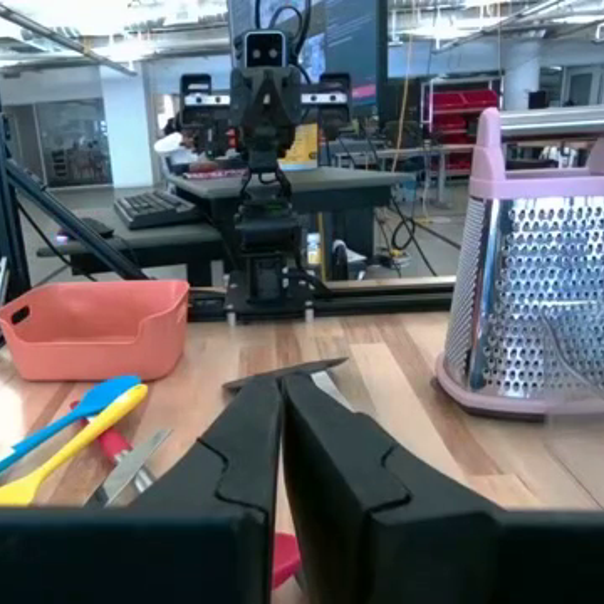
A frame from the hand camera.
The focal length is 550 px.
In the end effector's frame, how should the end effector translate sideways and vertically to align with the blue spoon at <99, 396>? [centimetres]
13 cm to the left / 20 cm down
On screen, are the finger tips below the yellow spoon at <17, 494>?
no
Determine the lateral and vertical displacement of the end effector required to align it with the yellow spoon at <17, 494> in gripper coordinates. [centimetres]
16 cm to the left / 21 cm down
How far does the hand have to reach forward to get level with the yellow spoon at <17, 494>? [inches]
9 in
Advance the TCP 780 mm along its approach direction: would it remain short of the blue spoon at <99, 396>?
no
